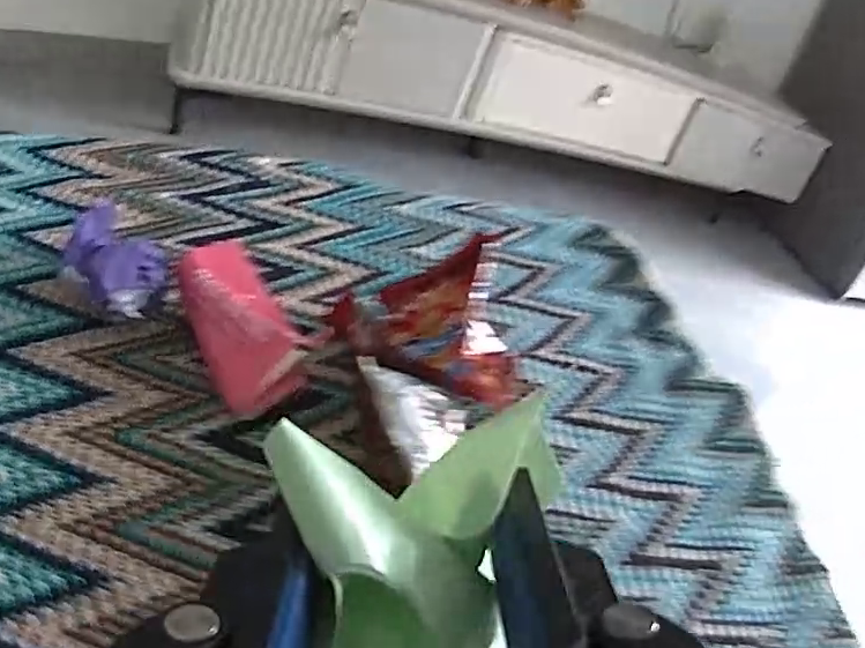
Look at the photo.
Q: To pick up the pink packet, how wide is it across (centimeters)?
A: 4.1 cm
Q: what is distance of the pink packet to the camera
Give it in centimeters.
A: 28.1 cm
Q: Tell me which of the green paper and the purple wrapper is more distant from the lens.
A: the purple wrapper
Q: What depth does the camera see the red snack bag at (centimeters)?
A: 30.4 cm
